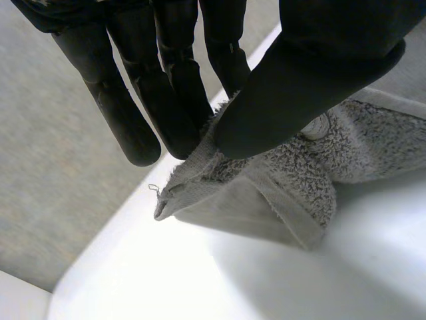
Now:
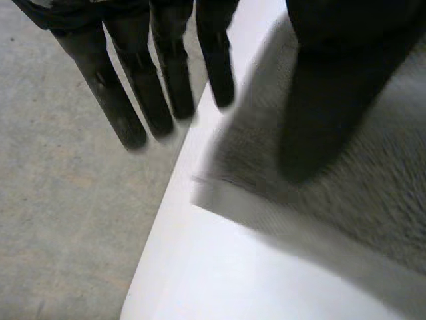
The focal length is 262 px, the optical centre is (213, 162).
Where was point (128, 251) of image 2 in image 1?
[84, 233]
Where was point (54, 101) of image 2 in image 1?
[72, 107]
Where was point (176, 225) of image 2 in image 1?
[126, 224]
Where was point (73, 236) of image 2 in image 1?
[47, 208]
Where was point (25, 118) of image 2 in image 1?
[47, 112]
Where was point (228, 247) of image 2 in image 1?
[150, 247]
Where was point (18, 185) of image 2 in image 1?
[23, 157]
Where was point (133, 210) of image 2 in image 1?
[99, 203]
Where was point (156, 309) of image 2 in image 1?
[90, 278]
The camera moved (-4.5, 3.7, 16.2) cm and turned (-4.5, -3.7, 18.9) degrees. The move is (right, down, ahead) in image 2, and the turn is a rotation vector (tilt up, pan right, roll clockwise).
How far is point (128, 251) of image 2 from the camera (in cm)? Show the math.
Match in image 1: (84, 233)
Lens distortion: small
Without the rotation = (84, 233) rotated by (4.5, 3.7, -18.9) degrees = (132, 243)
Shift in y = 243 - 251 = -8 px, too small to triangulate
Estimated depth ≈ 50.1 cm
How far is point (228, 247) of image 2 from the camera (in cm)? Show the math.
Match in image 1: (150, 247)
Lens distortion: small
Without the rotation = (150, 247) rotated by (4.5, 3.7, -18.9) degrees = (195, 237)
Shift in x = 195 - 228 = -33 px
Pixels from centre = 195 - 213 = -18 px
Depth = (focal length * move right - pixels from centre * move ahead) / shift = (262 * (-4.5) - (-18) * 16.2) / (-33) = (-1179 - (-291.6)) / (-33) = -887.4 / (-33) = 26.9 cm
